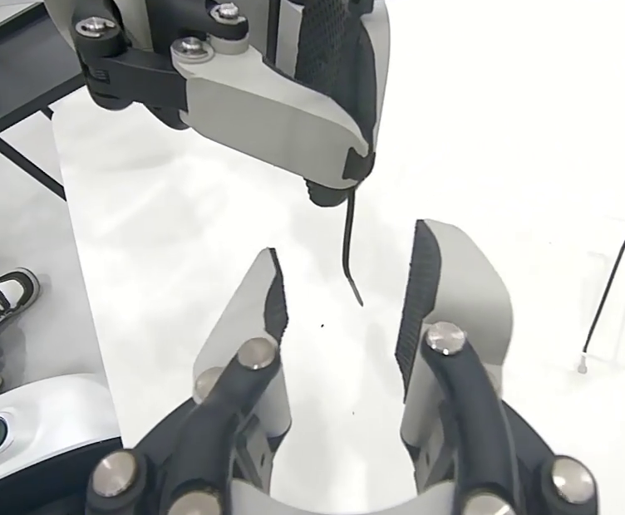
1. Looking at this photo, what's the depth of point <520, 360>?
Its depth is about 24.9 cm.
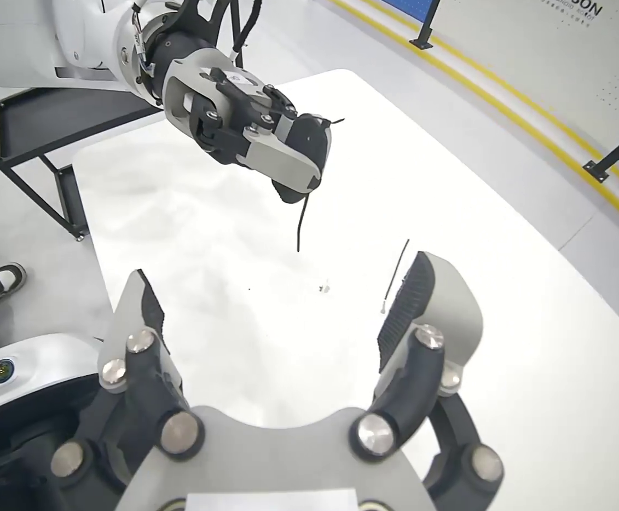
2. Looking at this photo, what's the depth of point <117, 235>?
Its depth is about 33.6 cm.
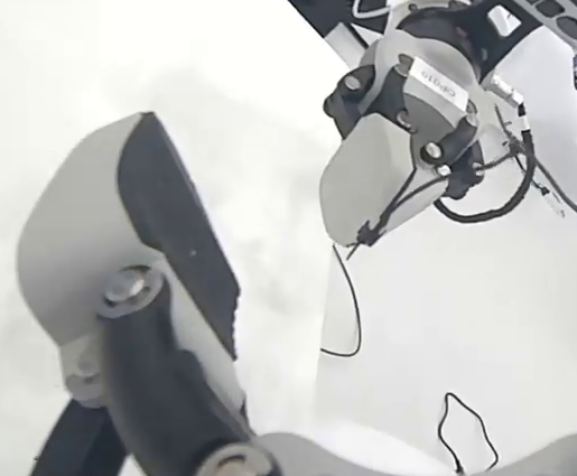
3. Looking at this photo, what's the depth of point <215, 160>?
Its depth is about 46.3 cm.
